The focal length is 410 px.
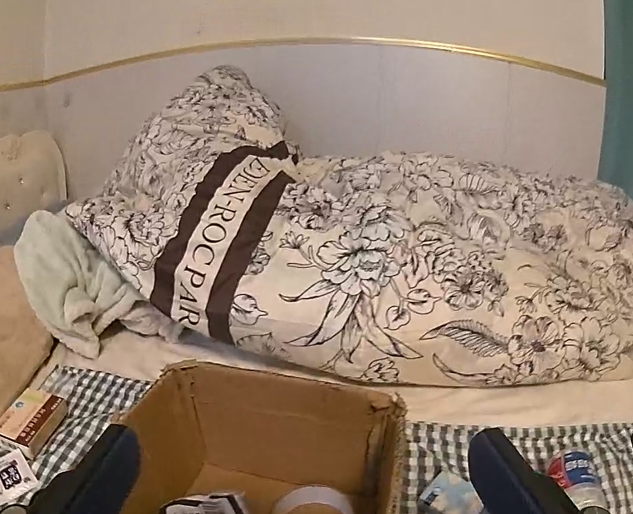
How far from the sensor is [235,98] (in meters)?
0.94

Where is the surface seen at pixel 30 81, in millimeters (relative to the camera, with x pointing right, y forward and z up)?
(-1151, 1299, 775)

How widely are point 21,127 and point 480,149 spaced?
166.4cm

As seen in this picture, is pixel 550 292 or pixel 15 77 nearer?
pixel 550 292

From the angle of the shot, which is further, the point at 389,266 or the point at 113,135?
the point at 113,135

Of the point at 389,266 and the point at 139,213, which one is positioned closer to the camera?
the point at 389,266

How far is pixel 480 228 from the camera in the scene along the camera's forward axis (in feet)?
2.37

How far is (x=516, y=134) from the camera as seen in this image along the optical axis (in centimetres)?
112.8

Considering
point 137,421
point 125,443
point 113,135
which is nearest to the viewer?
point 125,443

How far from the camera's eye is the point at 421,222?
2.185 ft

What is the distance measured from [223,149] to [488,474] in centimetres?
67.4

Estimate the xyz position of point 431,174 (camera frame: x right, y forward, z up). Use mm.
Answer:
(226, 791, 168)

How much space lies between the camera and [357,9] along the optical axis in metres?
1.10

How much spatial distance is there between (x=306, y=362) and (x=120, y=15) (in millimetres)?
1442

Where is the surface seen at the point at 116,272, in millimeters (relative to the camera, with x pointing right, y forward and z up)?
(-339, 647, -18)

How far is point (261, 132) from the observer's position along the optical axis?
32.89 inches

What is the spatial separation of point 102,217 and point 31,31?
4.447ft

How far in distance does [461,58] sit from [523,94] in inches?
8.42

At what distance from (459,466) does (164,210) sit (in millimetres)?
573

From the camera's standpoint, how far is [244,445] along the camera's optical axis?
397mm

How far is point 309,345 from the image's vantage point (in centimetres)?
55.2

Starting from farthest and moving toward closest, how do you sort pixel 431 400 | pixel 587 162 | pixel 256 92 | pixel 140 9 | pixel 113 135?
1. pixel 113 135
2. pixel 140 9
3. pixel 587 162
4. pixel 256 92
5. pixel 431 400

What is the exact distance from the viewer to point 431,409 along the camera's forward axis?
53.0 cm
